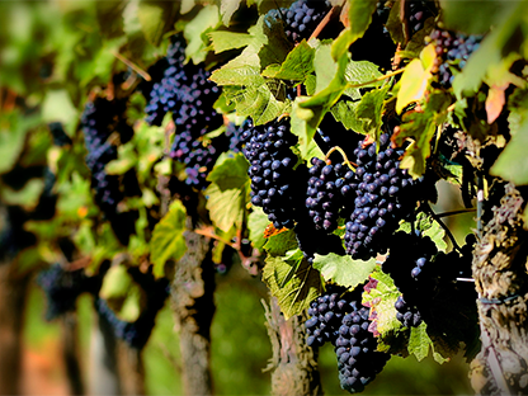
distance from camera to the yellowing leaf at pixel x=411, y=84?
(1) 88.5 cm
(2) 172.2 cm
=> (1) 88.5 cm
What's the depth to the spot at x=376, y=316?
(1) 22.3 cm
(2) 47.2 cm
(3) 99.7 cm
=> (3) 99.7 cm
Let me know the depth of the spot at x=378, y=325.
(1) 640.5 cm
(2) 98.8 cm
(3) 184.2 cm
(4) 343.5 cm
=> (2) 98.8 cm
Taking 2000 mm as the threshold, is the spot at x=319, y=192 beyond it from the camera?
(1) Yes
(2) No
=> (2) No
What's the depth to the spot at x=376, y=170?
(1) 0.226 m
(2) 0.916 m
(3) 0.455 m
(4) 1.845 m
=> (2) 0.916 m
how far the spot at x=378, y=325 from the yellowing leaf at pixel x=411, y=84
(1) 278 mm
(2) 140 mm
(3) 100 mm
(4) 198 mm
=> (1) 278 mm
